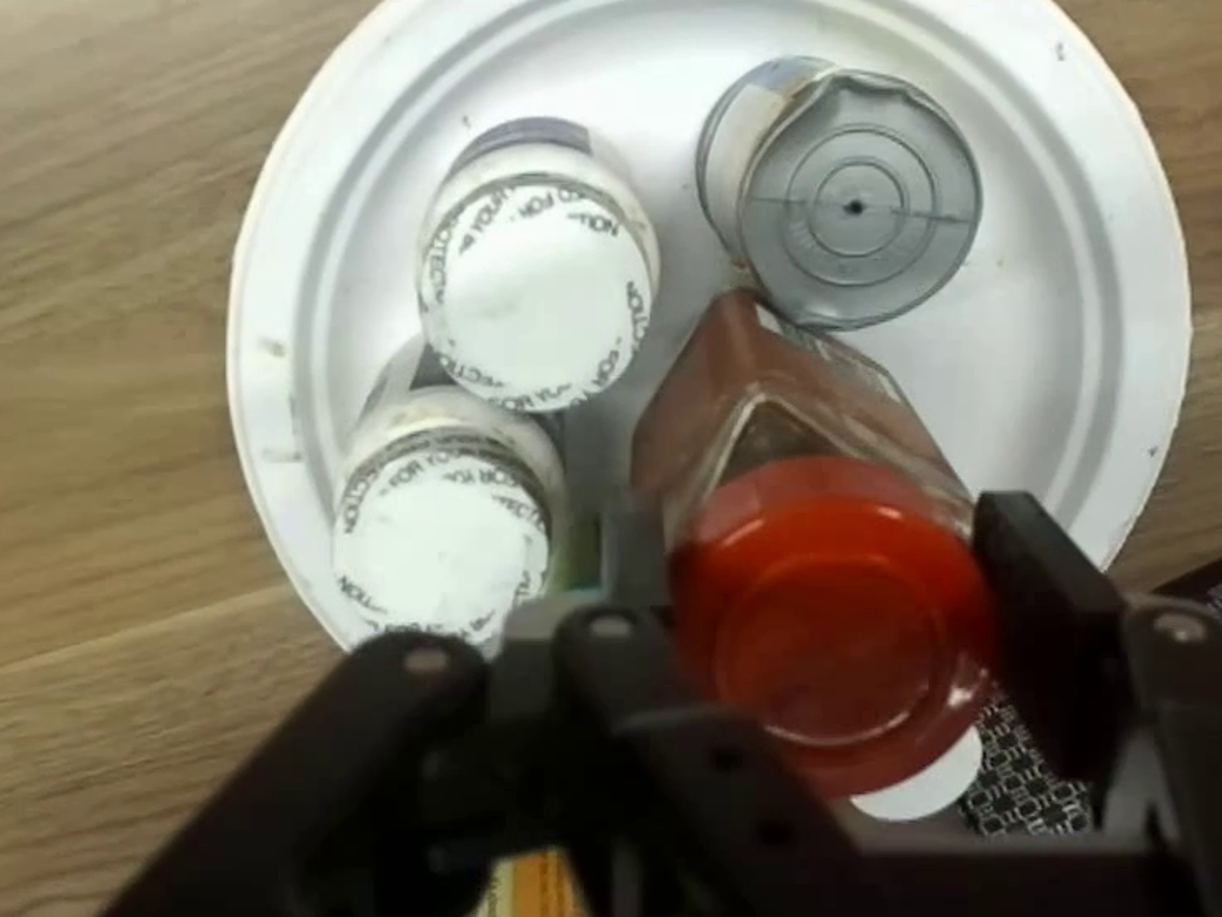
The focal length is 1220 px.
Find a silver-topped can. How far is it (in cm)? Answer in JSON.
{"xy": [836, 155], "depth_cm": 21.8}
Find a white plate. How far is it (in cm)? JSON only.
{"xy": [592, 14], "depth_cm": 26.1}
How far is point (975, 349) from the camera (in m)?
0.30
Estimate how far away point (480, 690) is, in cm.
11.8
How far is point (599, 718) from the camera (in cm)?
10.9
